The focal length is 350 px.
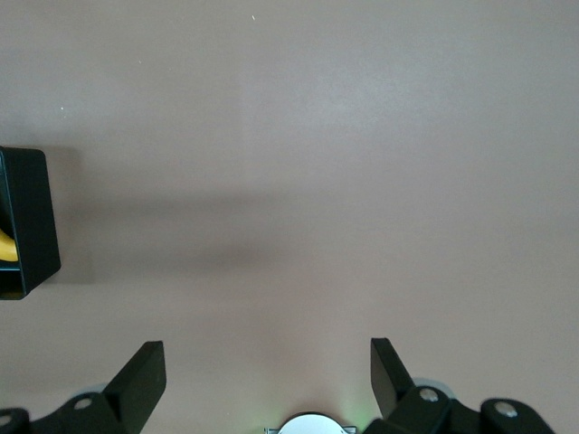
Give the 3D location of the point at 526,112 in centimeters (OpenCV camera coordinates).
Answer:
(39.3, -17.7, 58.0)

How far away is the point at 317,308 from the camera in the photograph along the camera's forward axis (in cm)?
66.4

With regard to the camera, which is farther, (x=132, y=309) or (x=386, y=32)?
(x=132, y=309)

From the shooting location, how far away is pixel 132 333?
682mm

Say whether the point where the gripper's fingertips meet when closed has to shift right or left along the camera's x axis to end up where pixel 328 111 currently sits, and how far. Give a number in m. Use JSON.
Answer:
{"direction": "right", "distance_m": 0.073}

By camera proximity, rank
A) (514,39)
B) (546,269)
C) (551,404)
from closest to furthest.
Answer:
1. (514,39)
2. (546,269)
3. (551,404)

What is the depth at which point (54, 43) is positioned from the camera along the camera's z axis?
566 mm

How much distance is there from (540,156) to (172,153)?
2.078 ft

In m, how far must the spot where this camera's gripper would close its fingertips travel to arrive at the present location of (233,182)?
0.47

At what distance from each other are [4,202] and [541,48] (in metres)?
0.93

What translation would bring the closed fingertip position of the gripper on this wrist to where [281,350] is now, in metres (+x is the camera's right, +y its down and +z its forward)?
(-0.009, 0.199, 0.521)

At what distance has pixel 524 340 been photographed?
673 millimetres

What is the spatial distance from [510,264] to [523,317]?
0.12m

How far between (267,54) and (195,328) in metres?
0.51

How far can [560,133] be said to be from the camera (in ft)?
1.92

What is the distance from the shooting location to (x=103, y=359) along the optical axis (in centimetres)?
69.5

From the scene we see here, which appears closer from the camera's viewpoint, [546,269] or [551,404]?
[546,269]

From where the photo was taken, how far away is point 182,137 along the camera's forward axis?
0.60m

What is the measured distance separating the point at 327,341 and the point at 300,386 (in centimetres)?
11.5

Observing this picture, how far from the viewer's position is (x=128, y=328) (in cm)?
67.9

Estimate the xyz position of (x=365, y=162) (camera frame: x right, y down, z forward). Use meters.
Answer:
(0.127, -0.097, 0.602)

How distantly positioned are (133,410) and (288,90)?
53.8 centimetres

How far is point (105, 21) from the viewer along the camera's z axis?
1.828 feet

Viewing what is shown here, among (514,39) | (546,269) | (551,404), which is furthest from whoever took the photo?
(551,404)

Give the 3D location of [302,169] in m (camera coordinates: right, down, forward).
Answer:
(0.019, -0.085, 0.606)

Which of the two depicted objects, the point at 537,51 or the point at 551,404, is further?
the point at 551,404

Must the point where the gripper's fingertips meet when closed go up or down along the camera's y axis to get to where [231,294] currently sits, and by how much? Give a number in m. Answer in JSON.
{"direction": "down", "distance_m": 0.083}
